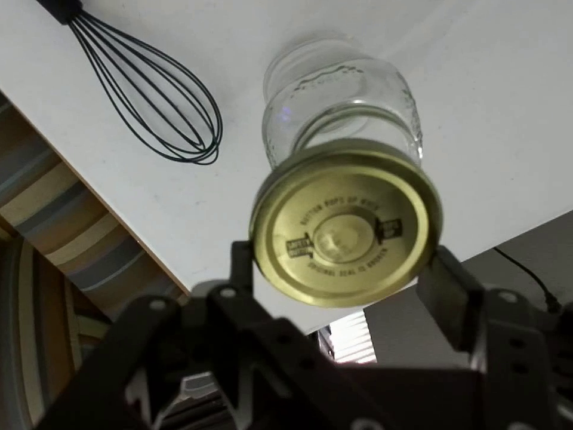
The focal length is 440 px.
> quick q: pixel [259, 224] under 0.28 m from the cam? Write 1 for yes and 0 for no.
1
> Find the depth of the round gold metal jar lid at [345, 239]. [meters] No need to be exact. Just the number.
0.15
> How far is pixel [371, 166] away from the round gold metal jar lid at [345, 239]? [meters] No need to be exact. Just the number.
0.03
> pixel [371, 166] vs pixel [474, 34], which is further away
pixel [474, 34]
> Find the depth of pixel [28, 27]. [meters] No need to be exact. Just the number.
0.32
